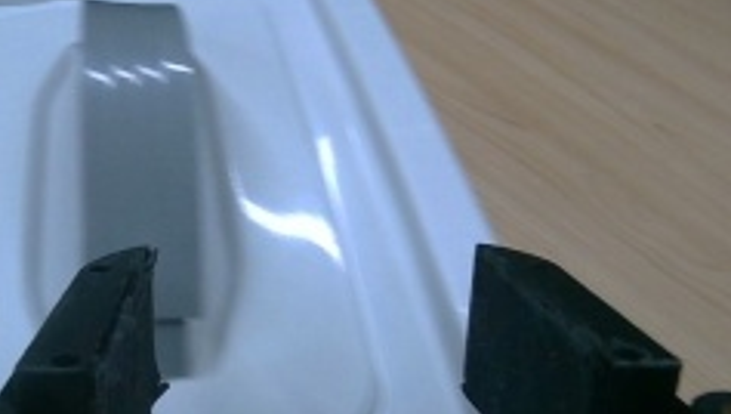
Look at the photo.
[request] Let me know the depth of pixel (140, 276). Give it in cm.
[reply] 8.9 cm
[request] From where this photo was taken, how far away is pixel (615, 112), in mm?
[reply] 411 mm
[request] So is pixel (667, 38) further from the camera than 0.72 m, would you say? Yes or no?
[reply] no
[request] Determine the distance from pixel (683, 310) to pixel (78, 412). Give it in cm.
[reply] 30.9 cm
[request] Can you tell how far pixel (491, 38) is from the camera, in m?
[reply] 0.452 m
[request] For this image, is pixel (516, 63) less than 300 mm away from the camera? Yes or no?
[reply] no
